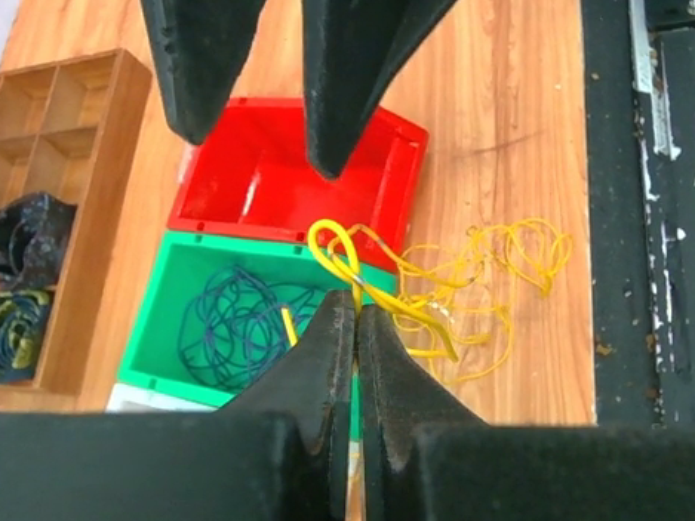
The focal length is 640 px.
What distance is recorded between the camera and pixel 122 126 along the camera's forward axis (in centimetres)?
64.5

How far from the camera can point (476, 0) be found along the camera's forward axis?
1.833 feet

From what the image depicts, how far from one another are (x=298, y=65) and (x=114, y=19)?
0.282 metres

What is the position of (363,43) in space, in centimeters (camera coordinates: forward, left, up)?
(13.4, -0.3, 4.6)

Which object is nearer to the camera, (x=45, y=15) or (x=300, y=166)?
(x=300, y=166)

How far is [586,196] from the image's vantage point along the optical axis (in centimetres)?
46.6

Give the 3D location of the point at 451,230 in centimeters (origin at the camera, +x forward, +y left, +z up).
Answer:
(49.9, -8.1, 2.4)

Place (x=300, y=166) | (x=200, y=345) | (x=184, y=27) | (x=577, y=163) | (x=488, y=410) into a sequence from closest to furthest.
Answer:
(x=184, y=27), (x=488, y=410), (x=577, y=163), (x=200, y=345), (x=300, y=166)

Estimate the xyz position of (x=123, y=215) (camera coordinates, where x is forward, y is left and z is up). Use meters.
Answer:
(0.639, 0.223, 0.045)

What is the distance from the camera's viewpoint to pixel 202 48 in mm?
155

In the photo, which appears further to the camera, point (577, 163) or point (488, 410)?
point (577, 163)

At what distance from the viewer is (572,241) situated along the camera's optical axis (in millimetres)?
460

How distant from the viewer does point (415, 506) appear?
1.51 inches

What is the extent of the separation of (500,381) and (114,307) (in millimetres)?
363

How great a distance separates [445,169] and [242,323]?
0.692 feet

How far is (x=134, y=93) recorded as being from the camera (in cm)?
66.1

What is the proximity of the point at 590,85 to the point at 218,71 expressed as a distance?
1.366 ft

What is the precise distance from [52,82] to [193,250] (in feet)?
1.036

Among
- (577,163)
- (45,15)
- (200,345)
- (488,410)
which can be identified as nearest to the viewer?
(488,410)

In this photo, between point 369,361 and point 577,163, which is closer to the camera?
point 369,361

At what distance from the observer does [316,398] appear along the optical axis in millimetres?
88

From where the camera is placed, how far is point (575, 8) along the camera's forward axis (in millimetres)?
519

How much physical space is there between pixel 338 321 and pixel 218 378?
1.387 feet
